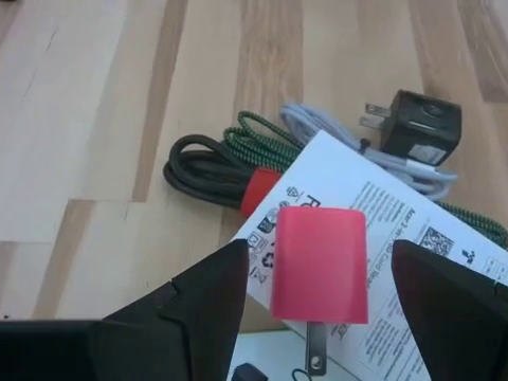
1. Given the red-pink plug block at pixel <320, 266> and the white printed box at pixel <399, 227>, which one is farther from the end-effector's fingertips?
white printed box
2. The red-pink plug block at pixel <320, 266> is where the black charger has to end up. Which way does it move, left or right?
left
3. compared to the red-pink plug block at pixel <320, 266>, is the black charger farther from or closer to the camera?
farther
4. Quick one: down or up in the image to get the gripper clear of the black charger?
down
